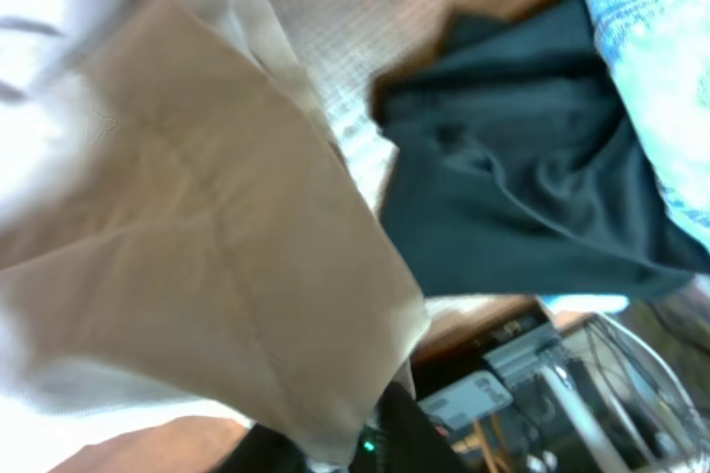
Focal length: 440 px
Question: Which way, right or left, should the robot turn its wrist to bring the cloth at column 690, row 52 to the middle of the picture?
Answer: Right.

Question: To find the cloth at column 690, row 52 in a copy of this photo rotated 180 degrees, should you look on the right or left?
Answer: Left.

